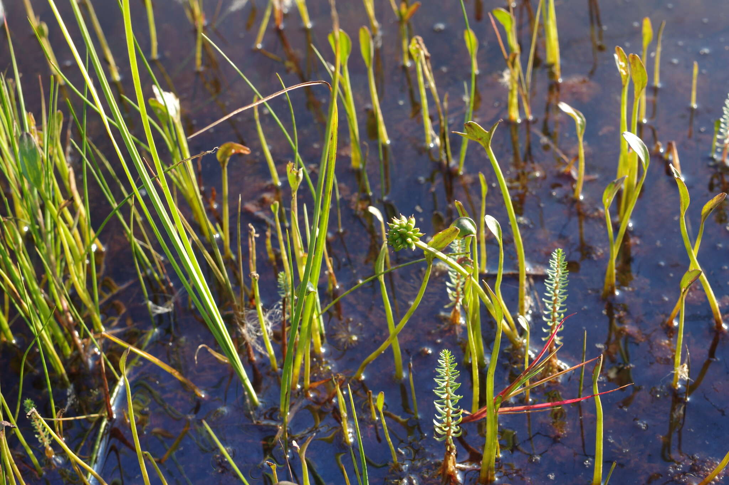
The yellow-green leaf at column 638, row 74 measures 1.2 cm across.
The longest side of the yellow-green leaf at column 638, row 74 is approximately 3.2 cm.
The depth of the yellow-green leaf at column 638, row 74 is 59.9 cm.
